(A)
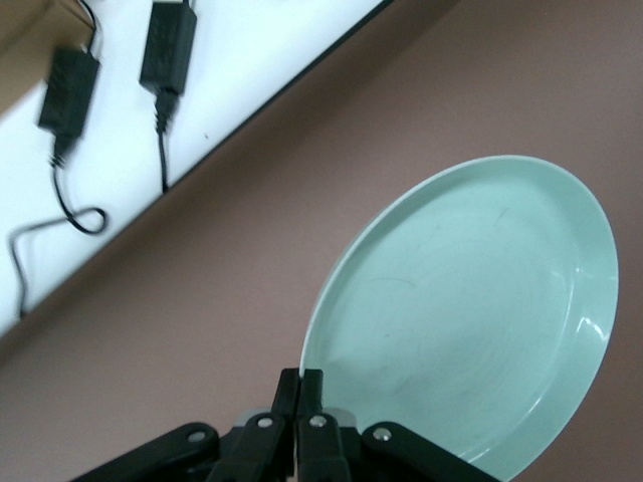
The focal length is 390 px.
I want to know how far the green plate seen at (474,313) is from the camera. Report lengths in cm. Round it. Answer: 18 centimetres.
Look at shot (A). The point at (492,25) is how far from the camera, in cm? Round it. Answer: 41 centimetres.
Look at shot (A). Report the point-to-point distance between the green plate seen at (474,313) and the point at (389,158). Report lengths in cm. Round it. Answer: 27 centimetres.
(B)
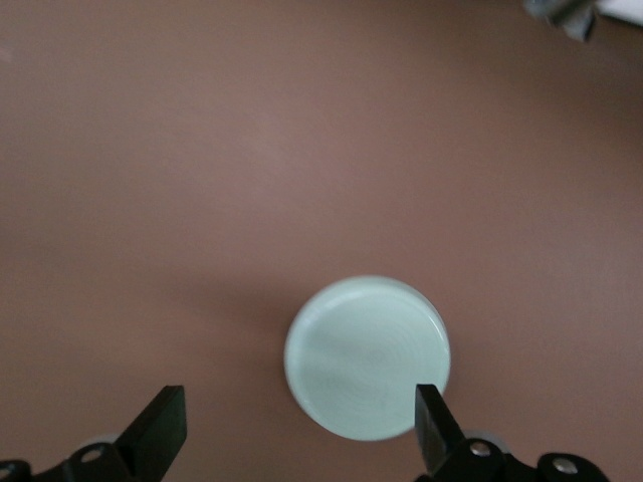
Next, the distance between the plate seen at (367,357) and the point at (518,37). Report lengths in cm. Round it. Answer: 38 centimetres.
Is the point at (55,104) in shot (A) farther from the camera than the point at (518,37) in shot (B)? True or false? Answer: True.
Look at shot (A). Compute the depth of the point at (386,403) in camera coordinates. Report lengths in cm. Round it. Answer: 18 centimetres.
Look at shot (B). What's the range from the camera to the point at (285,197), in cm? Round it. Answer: 41 centimetres.
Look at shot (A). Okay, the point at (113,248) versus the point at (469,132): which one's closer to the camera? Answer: The point at (469,132).
